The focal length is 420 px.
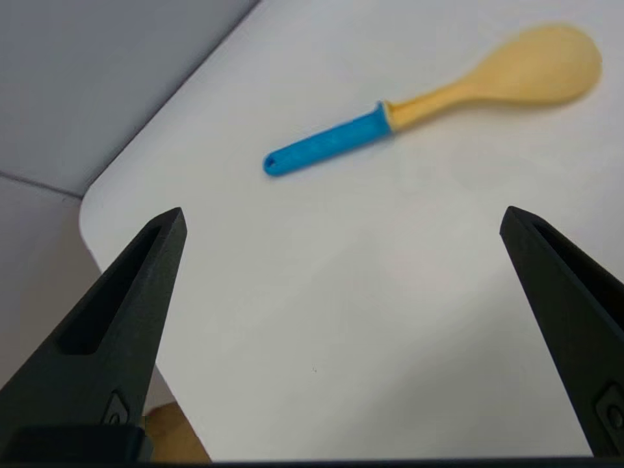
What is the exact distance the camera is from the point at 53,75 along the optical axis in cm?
23.6

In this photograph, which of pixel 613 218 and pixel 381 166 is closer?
pixel 613 218

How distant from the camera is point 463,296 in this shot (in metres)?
0.20

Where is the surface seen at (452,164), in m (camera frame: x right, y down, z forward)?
(0.073, -0.036, 0.217)

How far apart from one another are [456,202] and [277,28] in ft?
0.53

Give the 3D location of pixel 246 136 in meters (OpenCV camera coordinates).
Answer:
(-0.041, -0.062, 0.266)

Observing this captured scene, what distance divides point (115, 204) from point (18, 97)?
87mm

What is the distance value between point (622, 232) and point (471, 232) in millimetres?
64

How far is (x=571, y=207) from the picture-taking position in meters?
0.19

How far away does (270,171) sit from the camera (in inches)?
9.83

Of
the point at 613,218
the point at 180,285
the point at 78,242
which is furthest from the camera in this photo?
the point at 78,242

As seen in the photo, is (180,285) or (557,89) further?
(180,285)

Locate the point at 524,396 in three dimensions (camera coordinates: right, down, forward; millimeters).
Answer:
(97, 74, 187)

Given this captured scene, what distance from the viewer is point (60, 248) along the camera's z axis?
33.1cm

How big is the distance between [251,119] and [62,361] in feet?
0.71

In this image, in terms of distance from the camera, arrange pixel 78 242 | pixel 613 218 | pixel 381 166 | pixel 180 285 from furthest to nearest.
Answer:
pixel 78 242
pixel 180 285
pixel 381 166
pixel 613 218

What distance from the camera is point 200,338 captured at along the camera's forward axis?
0.25 metres

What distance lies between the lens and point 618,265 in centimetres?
18.3

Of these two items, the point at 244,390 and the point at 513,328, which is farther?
the point at 244,390

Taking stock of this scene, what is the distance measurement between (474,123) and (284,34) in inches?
5.31

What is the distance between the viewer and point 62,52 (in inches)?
9.03

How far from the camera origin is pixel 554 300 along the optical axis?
9.3cm

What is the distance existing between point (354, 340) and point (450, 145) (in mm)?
114
